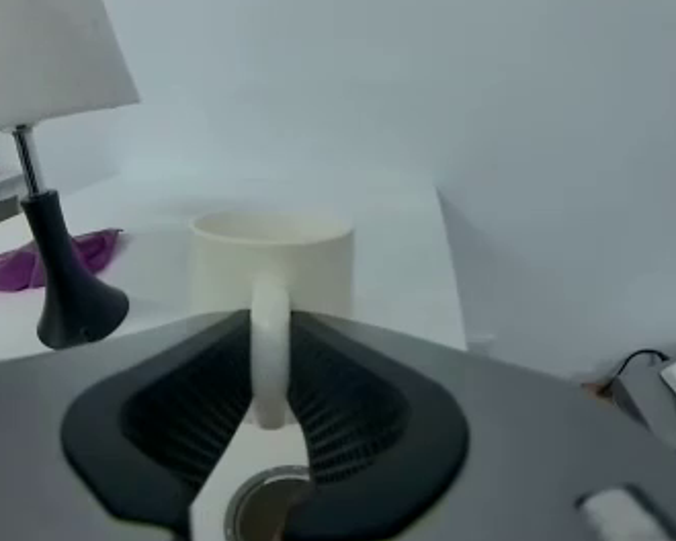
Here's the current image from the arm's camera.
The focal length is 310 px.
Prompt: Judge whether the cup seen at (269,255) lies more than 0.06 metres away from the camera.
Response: Yes

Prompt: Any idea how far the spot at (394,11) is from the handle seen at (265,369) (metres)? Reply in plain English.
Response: Between the spot at (394,11) and the handle seen at (265,369), the distance is 0.497 metres.

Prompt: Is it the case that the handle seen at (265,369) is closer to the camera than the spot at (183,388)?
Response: No

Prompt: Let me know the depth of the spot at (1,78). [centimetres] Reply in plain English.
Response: In this image, the depth of the spot at (1,78) is roughly 8.2 centimetres.

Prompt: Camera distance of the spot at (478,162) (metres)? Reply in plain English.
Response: Measured from the camera, the spot at (478,162) is 0.476 metres away.

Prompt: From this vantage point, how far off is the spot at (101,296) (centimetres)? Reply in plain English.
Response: From where the picture was taken, the spot at (101,296) is about 24.4 centimetres away.

